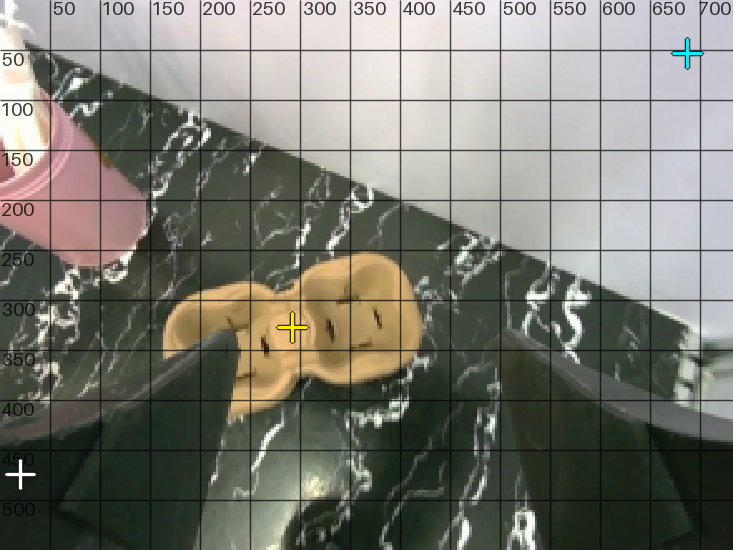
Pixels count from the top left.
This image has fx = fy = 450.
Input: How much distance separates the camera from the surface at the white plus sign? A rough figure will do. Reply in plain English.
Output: Relative to the camera, the surface at the white plus sign sits at a depth of 6 cm.
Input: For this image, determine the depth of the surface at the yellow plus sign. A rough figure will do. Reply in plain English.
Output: Along the camera's viewing axis, the surface at the yellow plus sign is 38 cm out.
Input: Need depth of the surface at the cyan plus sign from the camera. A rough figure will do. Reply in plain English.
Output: Relative to the camera, the surface at the cyan plus sign sits at a depth of 23 cm.
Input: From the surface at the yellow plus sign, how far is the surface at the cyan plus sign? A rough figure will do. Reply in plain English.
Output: The real-world distance between the surface at the yellow plus sign and the surface at the cyan plus sign is approximately 32 cm.
